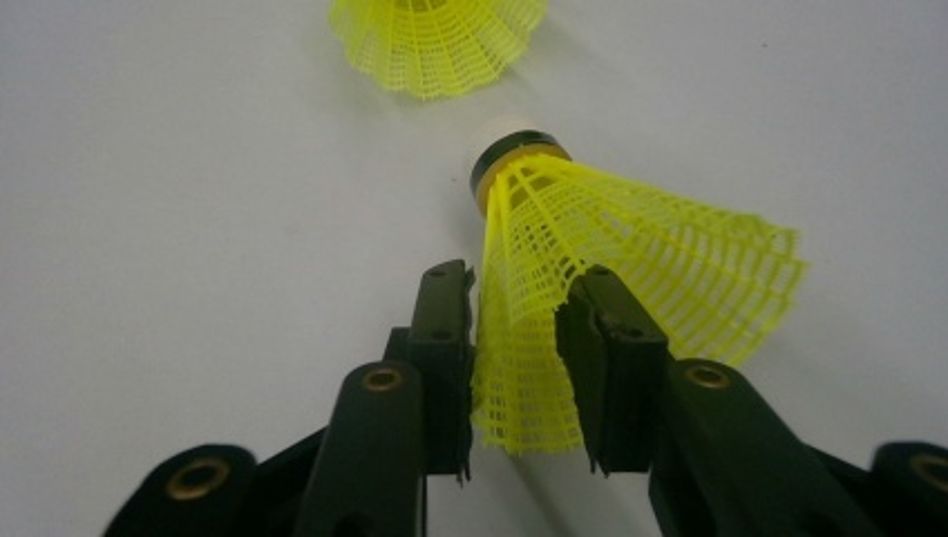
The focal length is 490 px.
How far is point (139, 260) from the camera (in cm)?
14.4
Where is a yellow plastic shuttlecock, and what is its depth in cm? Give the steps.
Location: (437, 48)
Edges: (345, 49), (524, 49)
Span in the image = 524 - 345 = 179 px
Real span ≈ 5.9 cm
Depth = focal length · real span / span in the image = 490 · 5.9 / 179 = 16.2 cm
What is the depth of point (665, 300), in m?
0.103
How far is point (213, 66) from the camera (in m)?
0.182
